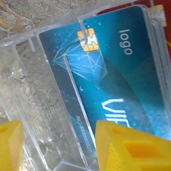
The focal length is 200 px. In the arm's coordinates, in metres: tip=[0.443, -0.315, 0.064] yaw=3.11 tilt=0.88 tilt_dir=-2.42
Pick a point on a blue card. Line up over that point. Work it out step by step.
Blue card: at (114, 72)
Where the gripper would land: (16, 117)
Gap right in the picture ≈ 0.018 m
Gap up in the picture ≈ 0.028 m
Picture right, in the arm's axes = (cos(yaw), sin(yaw)) = (cos(3.11), sin(3.11)) = (-1.000, 0.032)
Picture up, in the arm's axes = (-sin(yaw), cos(yaw)) = (-0.032, -1.000)
Move = gap right × picture right + gap up × picture up = 0.018 × (-1.000, 0.032) + 0.028 × (-0.032, -1.000) = (-0.019, -0.027) m
New position = tip + move = (0.443, -0.315) + (-0.019, -0.027) = (0.424, -0.342) m
Distance to move = √((-0.019)² + (-0.027)²) = 0.033 m
Lined up before moving (within 0.02 m)? 0.033 ≥ 0.02, so no
